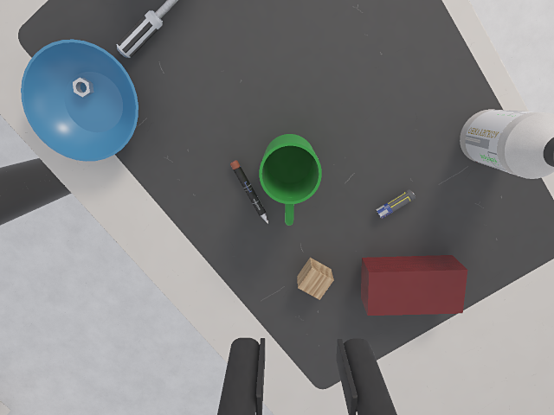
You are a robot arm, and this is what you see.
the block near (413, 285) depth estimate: 47.3 centimeters
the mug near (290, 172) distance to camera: 47.7 centimeters
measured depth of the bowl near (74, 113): 46.1 centimeters
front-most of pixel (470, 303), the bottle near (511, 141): the bottle near (511, 141)
